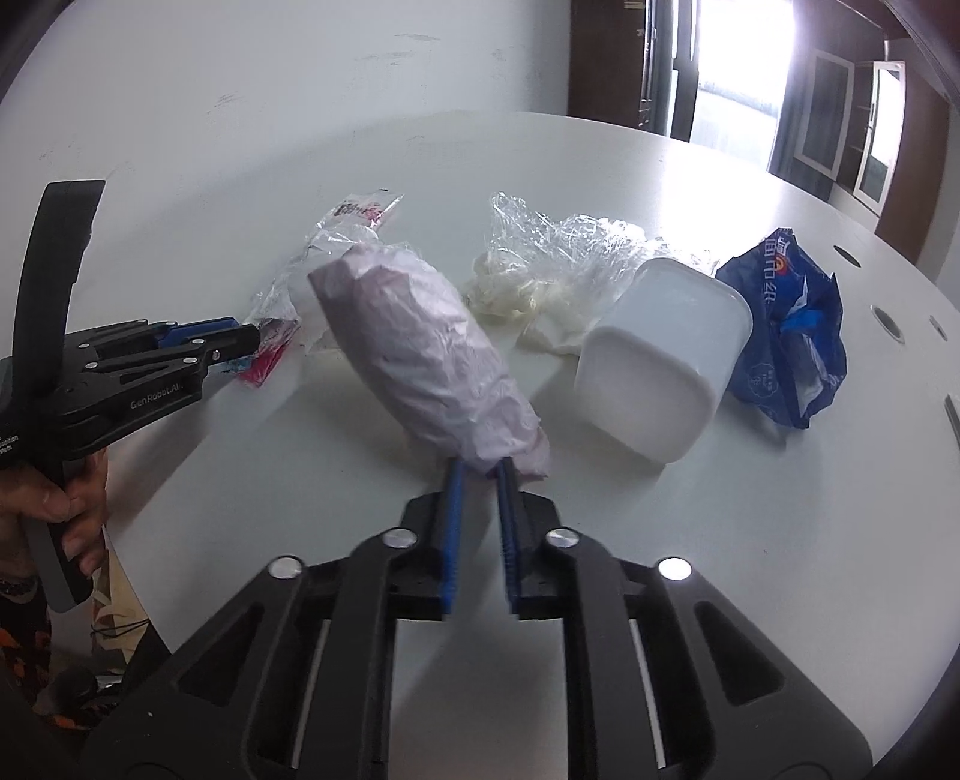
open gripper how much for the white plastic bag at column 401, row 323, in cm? 4.3 cm
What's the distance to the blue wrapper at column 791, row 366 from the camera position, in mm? 133 mm
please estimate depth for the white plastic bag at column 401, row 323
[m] 0.113 m
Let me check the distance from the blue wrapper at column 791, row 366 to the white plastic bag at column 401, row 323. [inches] 7.1 in
